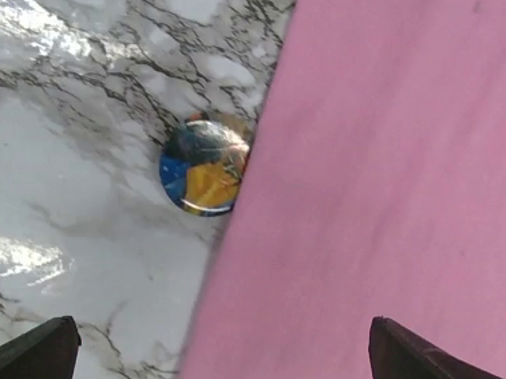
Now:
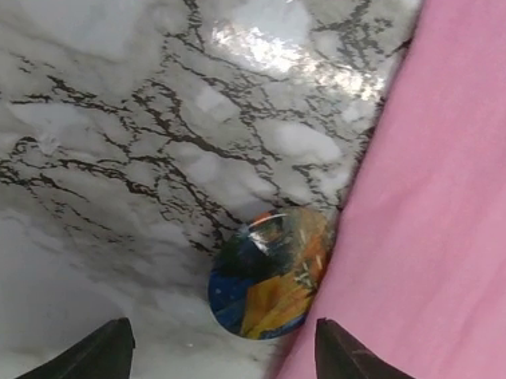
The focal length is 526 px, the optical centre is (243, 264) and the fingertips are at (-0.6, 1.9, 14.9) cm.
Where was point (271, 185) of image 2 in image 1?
[204, 99]
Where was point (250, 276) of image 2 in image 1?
[188, 160]
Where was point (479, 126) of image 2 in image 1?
[359, 64]
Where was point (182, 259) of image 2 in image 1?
[143, 149]
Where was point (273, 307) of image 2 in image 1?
[208, 188]
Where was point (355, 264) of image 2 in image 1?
[270, 163]
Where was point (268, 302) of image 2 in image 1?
[204, 184]
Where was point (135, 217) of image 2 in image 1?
[111, 115]
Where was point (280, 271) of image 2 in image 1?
[211, 159]
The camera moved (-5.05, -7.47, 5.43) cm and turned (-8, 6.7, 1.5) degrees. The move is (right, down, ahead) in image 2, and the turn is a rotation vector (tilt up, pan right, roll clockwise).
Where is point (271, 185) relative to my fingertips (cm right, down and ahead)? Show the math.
Match in image 1: (204, 99)
Lens distortion: small
Corrected for the turn = (204, 99) rotated by (8, -6.7, -1.5) degrees = (132, 12)
Shift in y = 12 − 185 = -173 px
Pixels from centre = 12 − 264 = -252 px
Depth = (focal length × move down − pixels from centre × move ahead) / shift = (526 × (-7.47) − (-252) × 5.43) / (-173) = (-3929.22 − (-1368.36)) / (-173) = -2560.86 / (-173) = 14.8 cm
Right of the camera = (x − centre x) × depth / focal length = (271 − 243) × 14.8 / 526 = 0.8 cm
Down from the camera = (y − centre y) × depth / focal length = (185 − 264) × 14.8 / 526 = -2.2 cm
Offset = (right, down, depth) − fingertips = (0.8, -2.2, 14.8) − (-0.6, 1.9, 14.9) = (1.4, -4.1, -0.1) cm
Between the fingers? no
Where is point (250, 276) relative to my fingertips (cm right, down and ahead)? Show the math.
Match in image 1: (188, 160)
Lens distortion: small
Corrected for the turn = (188, 160) rotated by (8, -6.7, -1.5) degrees = (117, 80)
Shift in y = 80 − 276 = -196 px
Pixels from centre = 80 − 264 = -184 px
Depth = (focal length × move down − pixels from centre × move ahead) / shift = (526 × (-7.47) − (-184) × 5.43) / (-196) = (-3929.22 − (-999.12)) / (-196) = -2930.1 / (-196) = 14.9 cm
Right of the camera = (x − centre x) × depth / focal length = (250 − 243) × 14.9 / 526 = 0.2 cm
Down from the camera = (y − centre y) × depth / focal length = (276 − 264) × 14.9 / 526 = 0.3 cm
Offset = (right, down, depth) − fingertips = (0.2, 0.3, 14.9) − (-0.6, 1.9, 14.9) = (0.8, -1.6, 0.0) cm
Between the fingers? maybe
